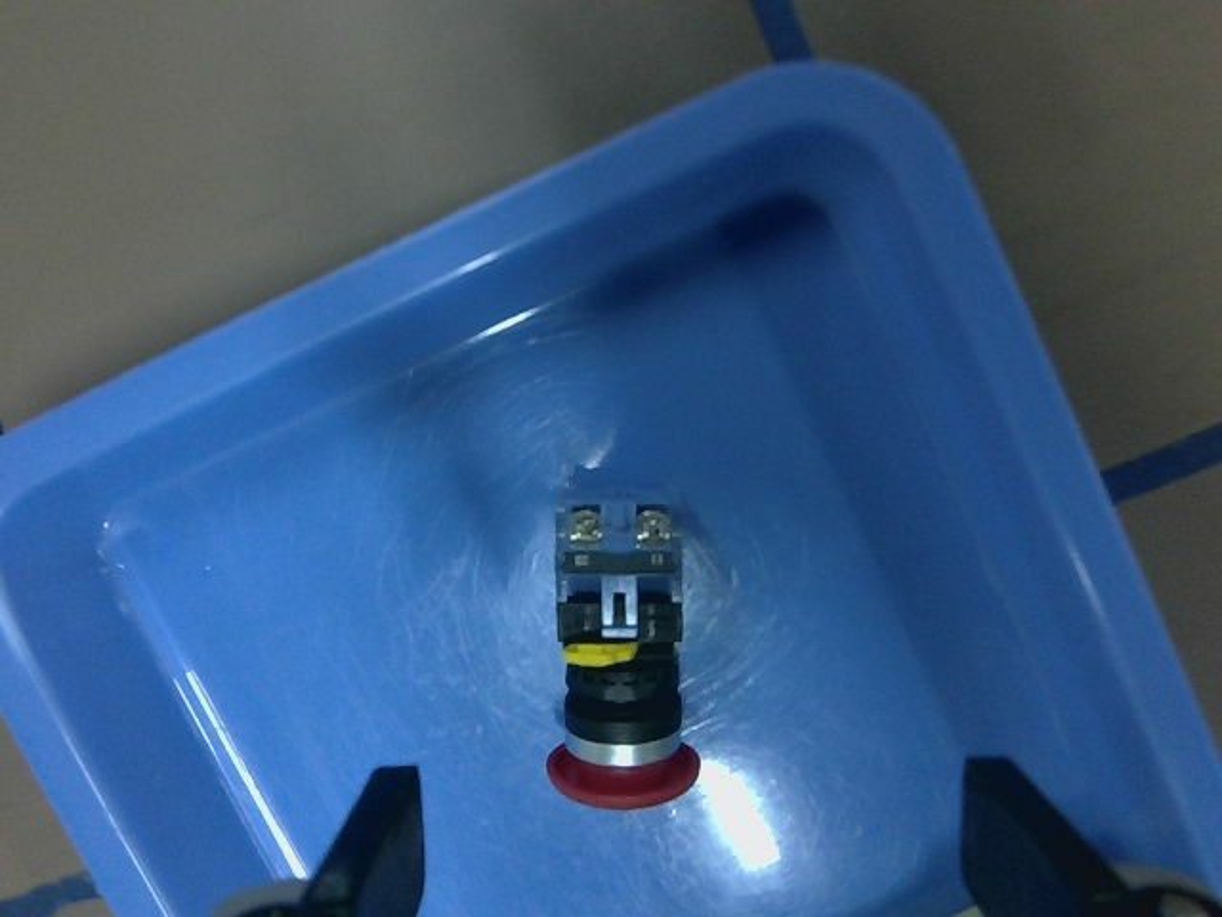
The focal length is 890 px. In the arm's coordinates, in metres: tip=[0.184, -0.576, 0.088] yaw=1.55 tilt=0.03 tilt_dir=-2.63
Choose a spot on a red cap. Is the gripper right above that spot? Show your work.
Red cap: pixel (592, 784)
Where the gripper would land: (673, 683)
Gap right in the picture ≈ -0.020 m
Gap up in the picture ≈ -0.023 m
Picture right, in the arm's axes = (cos(yaw), sin(yaw)) = (cos(1.55), sin(1.55)) = (0.021, 1.000)
Picture up, in the arm's axes = (-sin(yaw), cos(yaw)) = (-1.000, 0.021)
Move = gap right × picture right + gap up × picture up = -0.020 × (0.021, 1.000) + (-0.023) × (-1.000, 0.021) = (0.023, -0.020) m
Goal = tip + move = (0.184, -0.576) + (0.023, -0.020) = (0.207, -0.596) m
Length of the move = √(0.023² + (-0.020)²) = 0.030 m
Lined up (within 0.02 m)? 0.030 ≥ 0.02, so no
